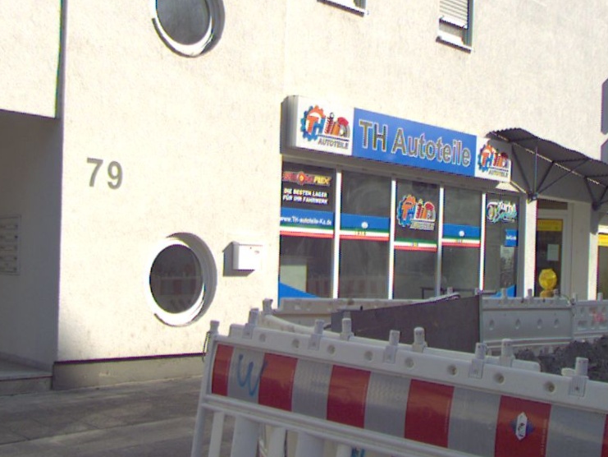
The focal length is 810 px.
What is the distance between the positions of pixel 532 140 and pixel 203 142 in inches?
264

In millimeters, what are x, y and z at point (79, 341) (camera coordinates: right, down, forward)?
(-2222, 1071, 7856)

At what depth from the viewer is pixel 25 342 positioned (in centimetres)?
824

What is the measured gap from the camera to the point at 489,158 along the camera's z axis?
12.8 meters

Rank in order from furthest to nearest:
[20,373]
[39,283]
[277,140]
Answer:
[277,140] > [39,283] > [20,373]

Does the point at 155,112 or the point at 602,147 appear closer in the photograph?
the point at 155,112

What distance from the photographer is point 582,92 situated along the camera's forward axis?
50.0 feet

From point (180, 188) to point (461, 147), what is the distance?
5.02 meters

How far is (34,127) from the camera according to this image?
8238mm

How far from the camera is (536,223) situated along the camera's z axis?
1583cm

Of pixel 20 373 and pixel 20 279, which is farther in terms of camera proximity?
pixel 20 279

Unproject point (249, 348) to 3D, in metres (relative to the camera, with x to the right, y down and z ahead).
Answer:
(-0.28, 0.58, 4.08)

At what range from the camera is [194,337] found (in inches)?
341

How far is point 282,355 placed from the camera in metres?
3.88

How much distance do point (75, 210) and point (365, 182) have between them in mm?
8734

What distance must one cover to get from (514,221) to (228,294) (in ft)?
21.8

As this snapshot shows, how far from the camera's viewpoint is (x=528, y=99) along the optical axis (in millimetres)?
13871

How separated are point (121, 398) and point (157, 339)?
1.21 m

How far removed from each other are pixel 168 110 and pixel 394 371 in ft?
14.9

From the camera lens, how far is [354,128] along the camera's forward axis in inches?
416

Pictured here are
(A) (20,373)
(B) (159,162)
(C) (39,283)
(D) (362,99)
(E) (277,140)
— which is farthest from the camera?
(D) (362,99)

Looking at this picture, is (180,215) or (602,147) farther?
(602,147)

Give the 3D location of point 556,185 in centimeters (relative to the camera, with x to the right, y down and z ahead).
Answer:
(437, -72, 1457)
